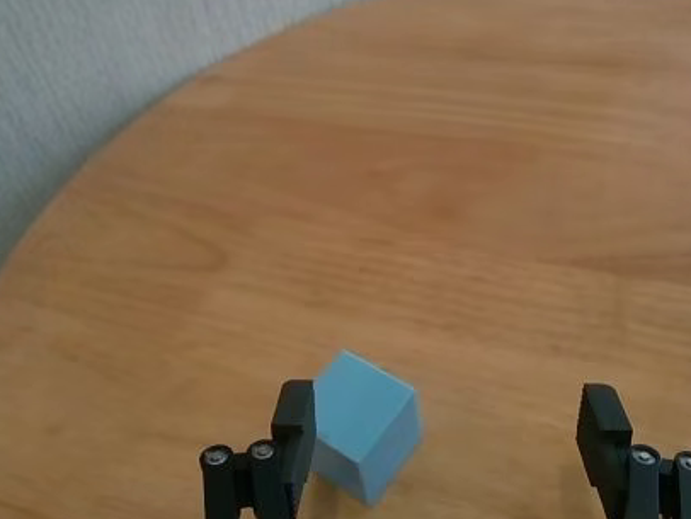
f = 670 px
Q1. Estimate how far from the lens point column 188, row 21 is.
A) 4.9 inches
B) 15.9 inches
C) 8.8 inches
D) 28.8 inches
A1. B

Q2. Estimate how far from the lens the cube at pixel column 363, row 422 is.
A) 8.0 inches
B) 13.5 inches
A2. A

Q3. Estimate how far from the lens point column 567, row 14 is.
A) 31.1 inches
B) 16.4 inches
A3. B

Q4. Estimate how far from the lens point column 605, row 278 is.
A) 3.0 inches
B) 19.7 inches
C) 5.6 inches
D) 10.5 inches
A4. D

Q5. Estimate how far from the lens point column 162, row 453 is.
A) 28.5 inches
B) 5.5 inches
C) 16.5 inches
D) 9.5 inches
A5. D

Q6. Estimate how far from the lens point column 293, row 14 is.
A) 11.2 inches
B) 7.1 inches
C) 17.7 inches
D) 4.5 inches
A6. C

